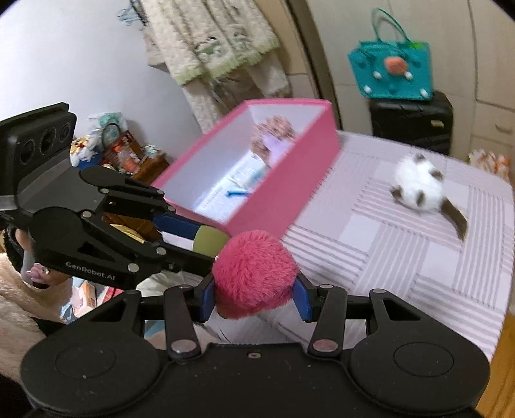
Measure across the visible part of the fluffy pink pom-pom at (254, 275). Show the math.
Actual span ≈ 5.2 cm
Edge pixels: (244, 232), (263, 311)
Span in pixels = √((263 - 244)² + (311 - 232)²) = 81 px
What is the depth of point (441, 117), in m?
0.584
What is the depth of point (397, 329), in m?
0.060
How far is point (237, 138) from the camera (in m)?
0.477
